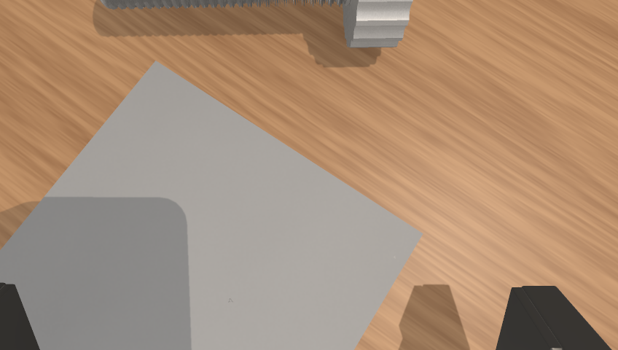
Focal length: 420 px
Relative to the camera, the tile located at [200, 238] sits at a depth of 11.2 cm.
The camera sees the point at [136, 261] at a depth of 11.0 cm.
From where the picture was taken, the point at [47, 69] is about 12.9 cm away.
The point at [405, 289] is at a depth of 11.8 cm.
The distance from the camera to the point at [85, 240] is 11.1 cm.
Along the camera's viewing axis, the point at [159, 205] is 11.3 cm out.
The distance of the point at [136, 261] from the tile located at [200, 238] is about 1.8 cm.
